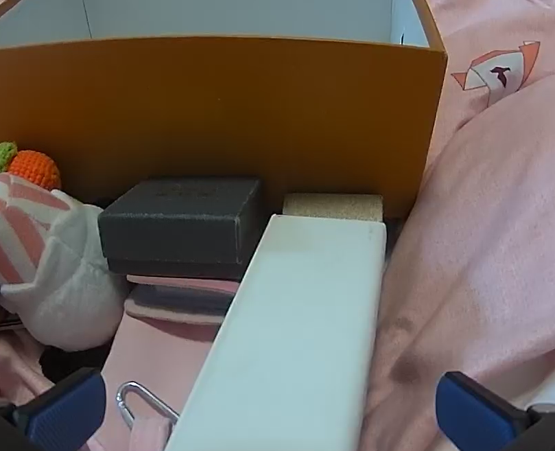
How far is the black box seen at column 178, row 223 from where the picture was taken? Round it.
I'd estimate 25 centimeters.
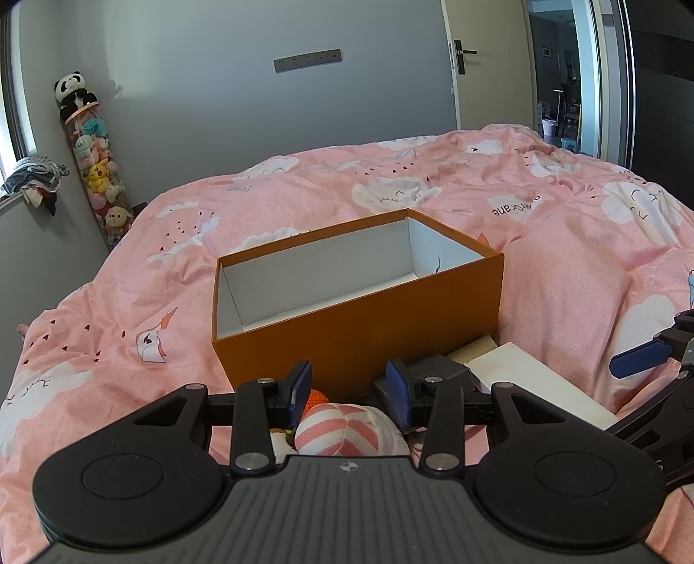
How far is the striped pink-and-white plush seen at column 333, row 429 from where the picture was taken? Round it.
I'd estimate 21 centimeters.
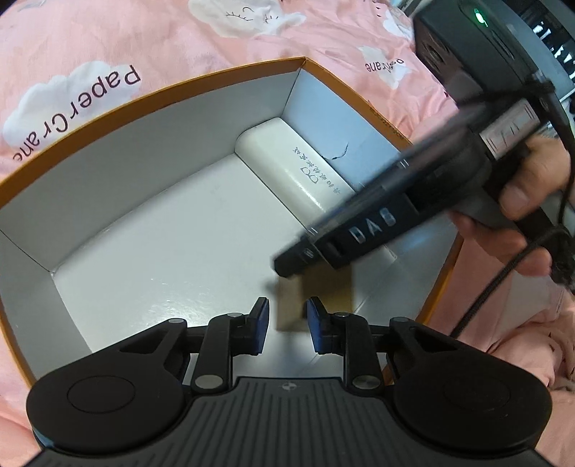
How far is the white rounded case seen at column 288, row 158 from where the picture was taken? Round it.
I'd estimate 26 centimeters.
